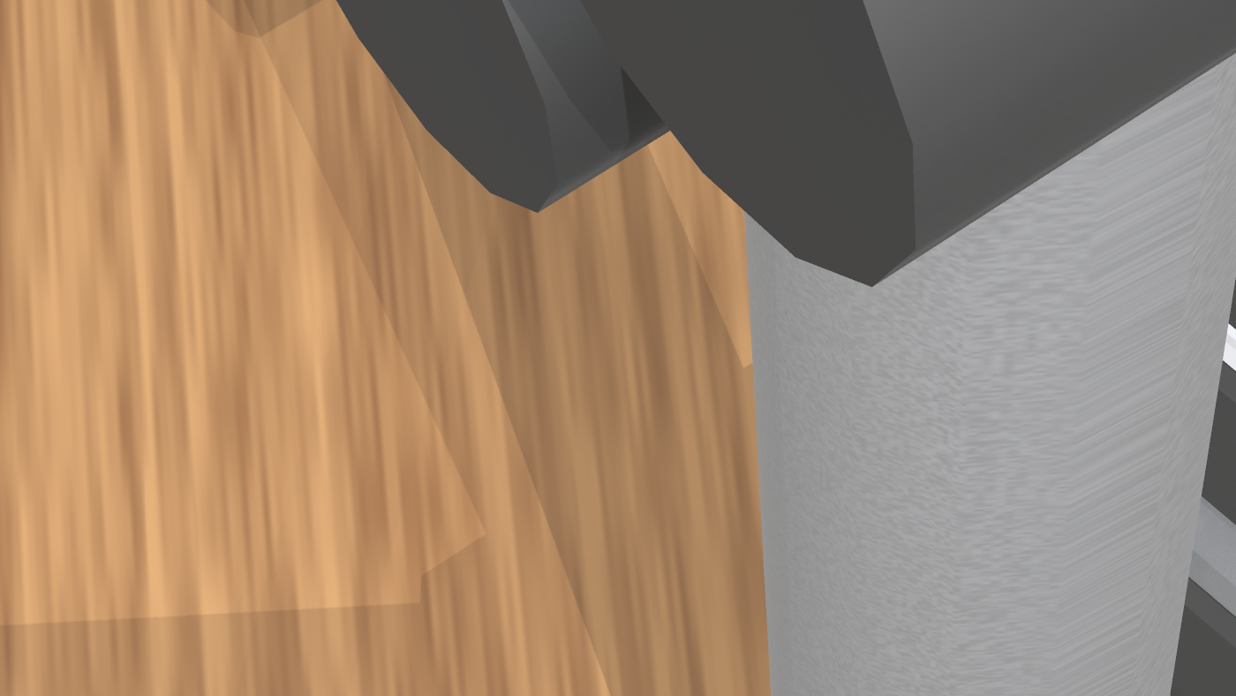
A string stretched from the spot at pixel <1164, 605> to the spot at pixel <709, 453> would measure 14.7 in.
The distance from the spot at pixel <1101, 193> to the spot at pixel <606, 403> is 19.7 in.
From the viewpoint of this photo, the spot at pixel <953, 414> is 19.3 in away.
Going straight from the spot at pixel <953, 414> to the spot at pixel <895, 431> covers 0.5 in.
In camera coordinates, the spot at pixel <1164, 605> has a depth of 22.4 in.
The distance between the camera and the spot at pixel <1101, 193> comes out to 17.6 in.
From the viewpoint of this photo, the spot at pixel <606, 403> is 37.0 in away.
